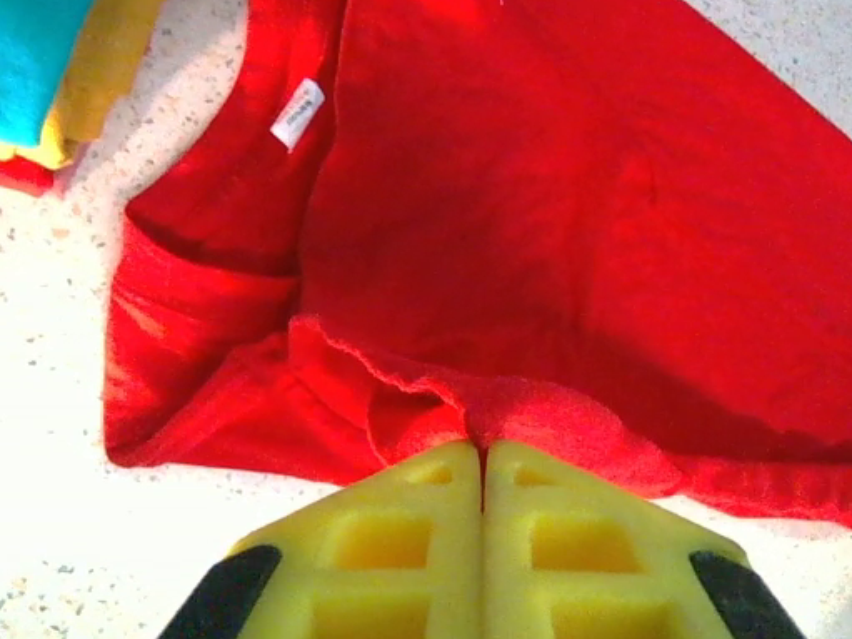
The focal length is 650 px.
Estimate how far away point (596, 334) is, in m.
0.348
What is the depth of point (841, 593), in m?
0.487
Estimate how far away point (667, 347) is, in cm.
37.4
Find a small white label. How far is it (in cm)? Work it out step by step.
Pixel: (295, 114)
Opposite edges: (280, 140), (317, 85)
Apparent span = √((317 - 280)² + (140 - 85)²) = 66 px
Actual span ≈ 2.6 cm
Depth = focal length · actual span / apparent span = 650 · 2.6 / 66 = 25.6 cm
